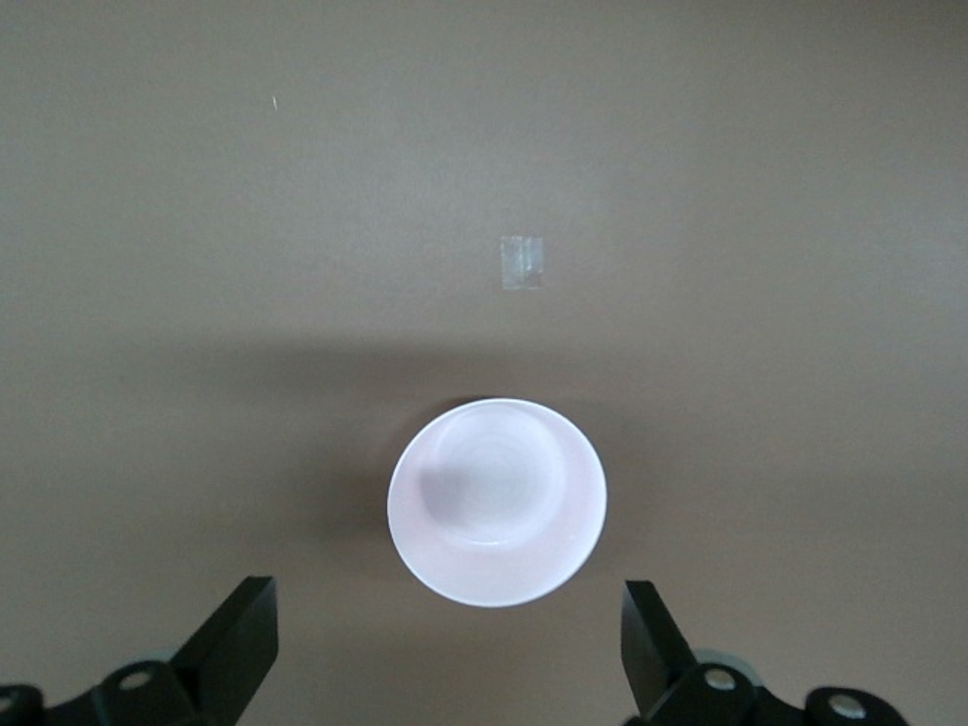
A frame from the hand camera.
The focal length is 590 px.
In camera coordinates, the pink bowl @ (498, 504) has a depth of 36.6 centimeters.
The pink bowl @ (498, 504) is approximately 12.3 centimeters in width.
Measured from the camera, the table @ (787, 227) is 35.8 centimeters away.
